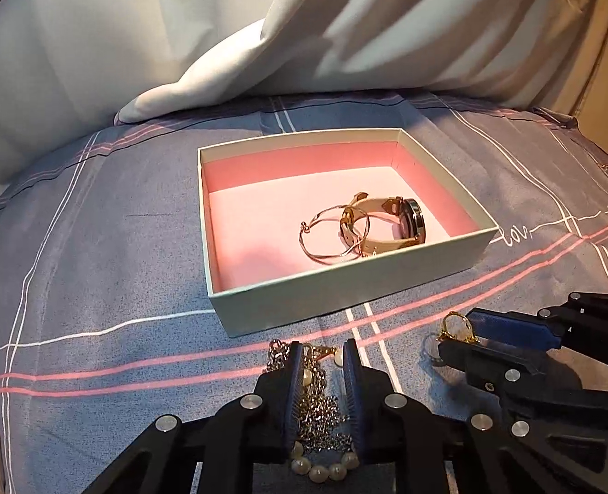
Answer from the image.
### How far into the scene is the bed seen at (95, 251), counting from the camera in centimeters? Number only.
20.6

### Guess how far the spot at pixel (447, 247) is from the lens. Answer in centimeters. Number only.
16.3

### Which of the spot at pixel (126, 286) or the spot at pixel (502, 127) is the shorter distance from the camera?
spot at pixel (126, 286)

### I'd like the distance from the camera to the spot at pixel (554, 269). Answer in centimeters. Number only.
19.8

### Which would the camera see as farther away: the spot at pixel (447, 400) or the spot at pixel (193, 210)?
spot at pixel (193, 210)

